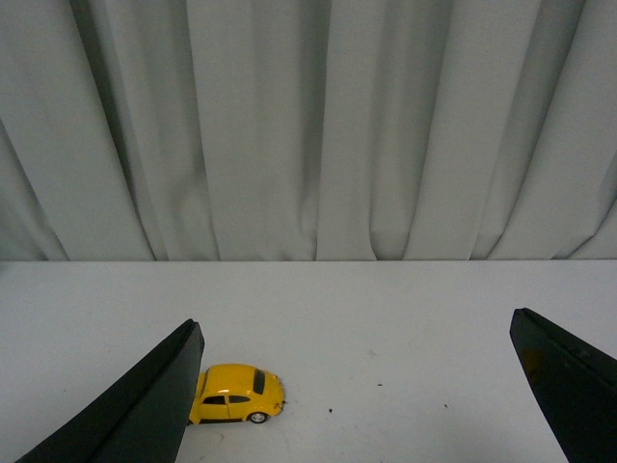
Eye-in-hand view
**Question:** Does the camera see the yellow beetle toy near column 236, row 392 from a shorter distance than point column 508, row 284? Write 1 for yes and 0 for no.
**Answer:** 1

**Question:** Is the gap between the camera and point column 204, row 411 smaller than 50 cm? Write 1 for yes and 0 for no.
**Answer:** 1

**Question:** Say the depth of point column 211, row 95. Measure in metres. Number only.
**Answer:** 0.418

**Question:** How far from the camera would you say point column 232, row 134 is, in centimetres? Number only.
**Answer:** 44.4

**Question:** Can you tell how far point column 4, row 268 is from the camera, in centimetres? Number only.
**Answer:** 57.5

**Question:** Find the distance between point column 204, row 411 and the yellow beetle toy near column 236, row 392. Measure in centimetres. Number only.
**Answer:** 3.6

